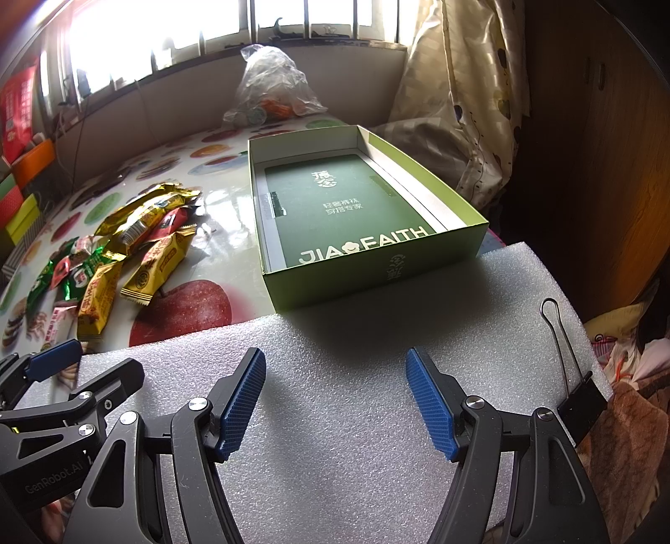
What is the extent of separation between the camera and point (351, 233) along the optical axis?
0.195 meters

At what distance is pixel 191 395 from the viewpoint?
0.360 ft

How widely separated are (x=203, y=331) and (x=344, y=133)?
0.298 m

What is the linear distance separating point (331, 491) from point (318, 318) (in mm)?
90

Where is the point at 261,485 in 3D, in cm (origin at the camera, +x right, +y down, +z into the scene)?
(-3.1, 8.6, 8.3)

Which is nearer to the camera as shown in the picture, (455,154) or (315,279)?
(315,279)

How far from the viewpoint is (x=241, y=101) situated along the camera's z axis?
444 mm

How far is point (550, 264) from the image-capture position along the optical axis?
0.619 m

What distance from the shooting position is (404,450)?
9.3cm

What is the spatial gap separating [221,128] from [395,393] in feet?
2.175

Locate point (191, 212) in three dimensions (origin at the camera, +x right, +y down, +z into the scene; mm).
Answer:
(-143, -73, 225)

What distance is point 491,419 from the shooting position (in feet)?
0.200

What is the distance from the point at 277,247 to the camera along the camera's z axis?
187 mm

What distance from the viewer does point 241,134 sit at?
0.442 metres

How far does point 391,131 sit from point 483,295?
1.986 ft

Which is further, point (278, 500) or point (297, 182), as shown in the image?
point (297, 182)

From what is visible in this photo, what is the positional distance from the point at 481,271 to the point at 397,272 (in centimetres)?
6.4

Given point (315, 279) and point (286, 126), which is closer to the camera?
point (315, 279)

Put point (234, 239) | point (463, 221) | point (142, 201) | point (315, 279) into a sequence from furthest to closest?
point (142, 201), point (234, 239), point (463, 221), point (315, 279)

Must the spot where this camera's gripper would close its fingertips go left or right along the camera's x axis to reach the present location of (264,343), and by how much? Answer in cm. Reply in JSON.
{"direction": "left", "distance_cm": 3.8}

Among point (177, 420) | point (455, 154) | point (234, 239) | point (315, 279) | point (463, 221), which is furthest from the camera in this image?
point (455, 154)

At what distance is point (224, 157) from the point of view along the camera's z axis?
342mm

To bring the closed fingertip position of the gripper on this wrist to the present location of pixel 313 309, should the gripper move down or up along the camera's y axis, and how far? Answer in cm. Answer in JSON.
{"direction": "up", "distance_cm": 2.3}

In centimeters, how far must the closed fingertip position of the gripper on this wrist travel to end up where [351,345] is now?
1.0

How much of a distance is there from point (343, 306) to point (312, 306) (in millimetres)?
18

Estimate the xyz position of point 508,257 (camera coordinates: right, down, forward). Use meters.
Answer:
(0.133, -0.021, 0.163)

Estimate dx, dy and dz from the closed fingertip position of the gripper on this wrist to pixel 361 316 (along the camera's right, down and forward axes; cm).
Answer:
(1.4, -1.9, 1.2)
